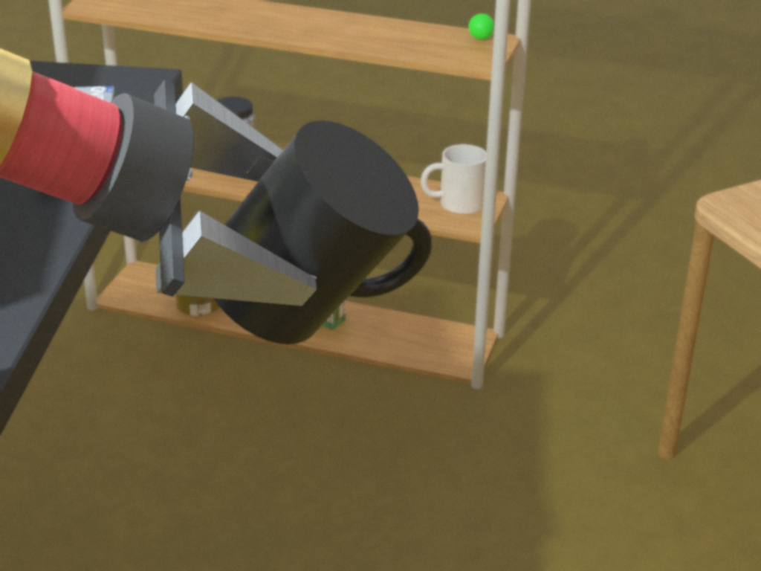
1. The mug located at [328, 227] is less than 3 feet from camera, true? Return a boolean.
True
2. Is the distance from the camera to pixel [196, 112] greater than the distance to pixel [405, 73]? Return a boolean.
False
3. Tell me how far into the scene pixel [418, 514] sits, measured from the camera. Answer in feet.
6.6 feet.
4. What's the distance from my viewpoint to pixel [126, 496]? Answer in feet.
6.7 feet.
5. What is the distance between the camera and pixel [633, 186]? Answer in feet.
9.5 feet.
